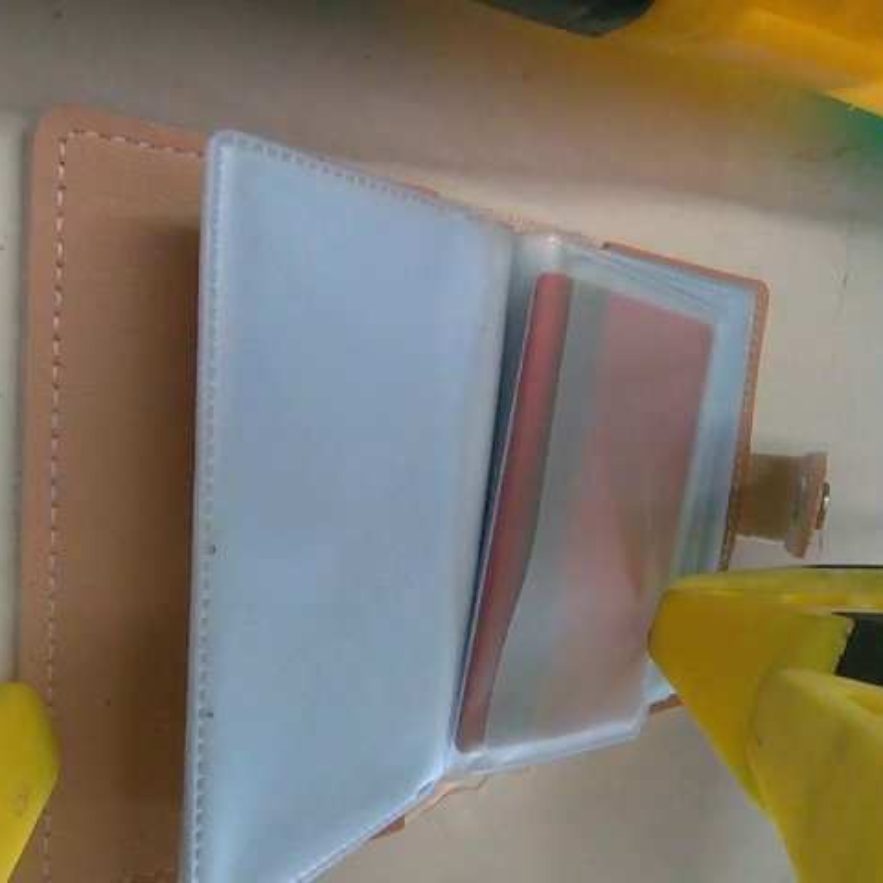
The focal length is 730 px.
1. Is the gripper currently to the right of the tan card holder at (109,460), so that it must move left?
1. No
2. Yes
2
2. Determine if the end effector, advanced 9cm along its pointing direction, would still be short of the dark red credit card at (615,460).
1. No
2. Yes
1
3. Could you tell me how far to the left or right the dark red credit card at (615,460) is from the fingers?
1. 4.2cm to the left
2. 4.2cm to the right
2
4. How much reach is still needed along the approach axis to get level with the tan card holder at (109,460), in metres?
0.012m
